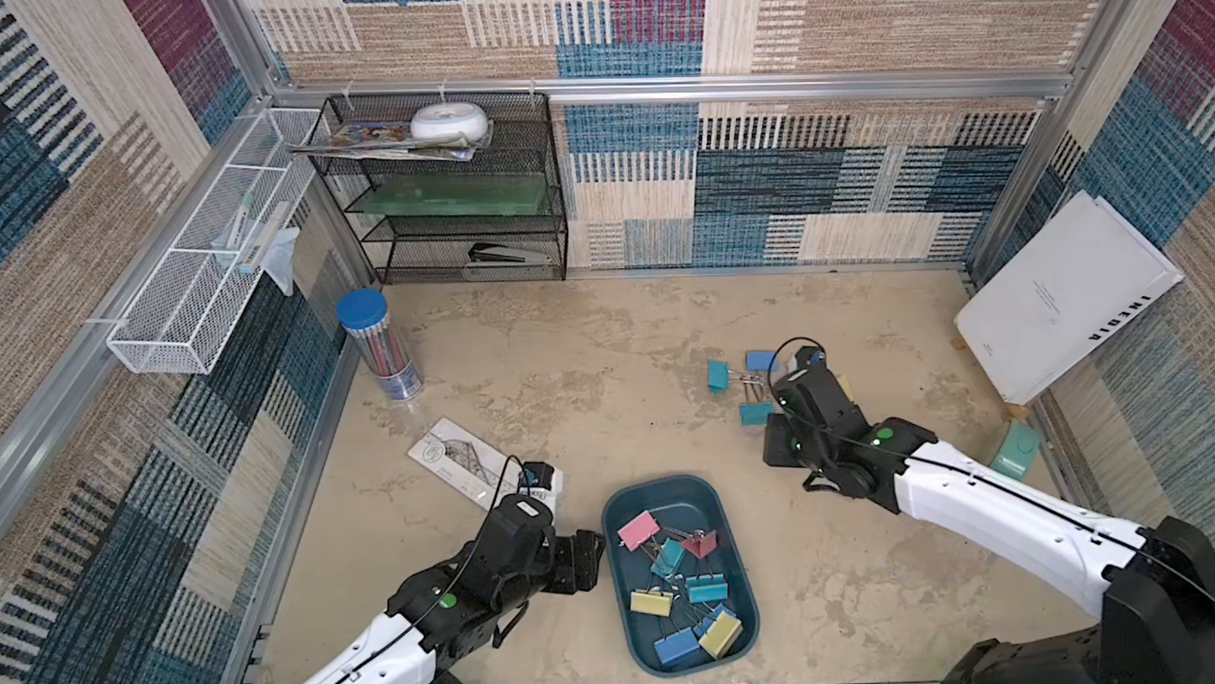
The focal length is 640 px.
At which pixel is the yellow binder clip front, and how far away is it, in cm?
(718, 639), 78.7 cm
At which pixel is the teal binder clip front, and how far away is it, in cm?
(668, 560), 85.9 cm
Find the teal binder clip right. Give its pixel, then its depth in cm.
(702, 588), 84.1 cm
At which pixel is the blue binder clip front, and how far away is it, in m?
(675, 646), 0.804 m
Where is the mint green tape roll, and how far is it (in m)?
(1021, 441), 0.849 m
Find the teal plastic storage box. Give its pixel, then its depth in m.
(685, 599), 0.844 m
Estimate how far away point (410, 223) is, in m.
1.164
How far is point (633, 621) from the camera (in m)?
0.825
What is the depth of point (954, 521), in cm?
54.2
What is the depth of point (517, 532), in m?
0.618
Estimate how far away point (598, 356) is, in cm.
111.2
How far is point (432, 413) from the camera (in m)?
1.052
